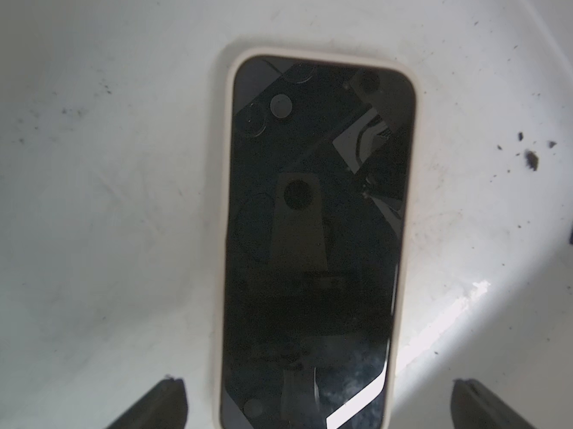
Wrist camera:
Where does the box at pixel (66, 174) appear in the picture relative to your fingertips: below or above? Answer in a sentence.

The box at pixel (66, 174) appears above the fingertips in the picture.

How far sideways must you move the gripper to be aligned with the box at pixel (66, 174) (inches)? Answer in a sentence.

The sideways correction needed to align the end effector with the box at pixel (66, 174) is 3.7 inches to the left.

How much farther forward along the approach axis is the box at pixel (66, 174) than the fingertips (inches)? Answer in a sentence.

The forward distance from the fingertips along the tool axis to the box at pixel (66, 174) is 1.7 inches.

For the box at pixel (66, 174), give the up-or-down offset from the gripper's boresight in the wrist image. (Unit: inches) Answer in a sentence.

To bring the jaws onto the box at pixel (66, 174) vertically in the wrist view, the gripper should travel 2.1 inches up.

